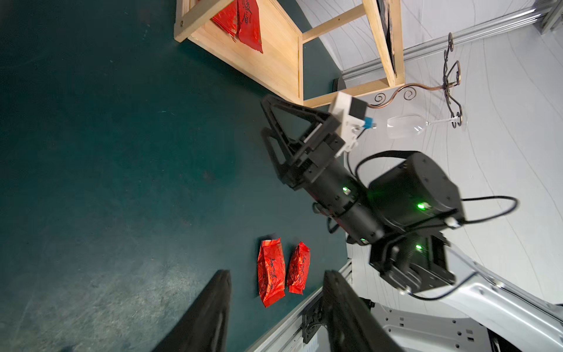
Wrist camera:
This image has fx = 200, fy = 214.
Question: Pick the farther one: the red sachet at (249, 17) or the red bag at (270, 257).
Answer: the red bag

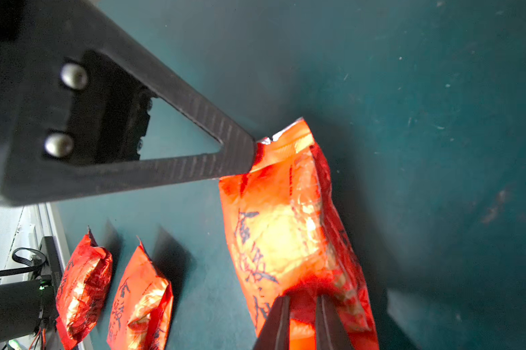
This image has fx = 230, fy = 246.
Question: Pick the farther one: the red sachet at (81, 293) or the red bag at (291, 250).
Answer: the red sachet

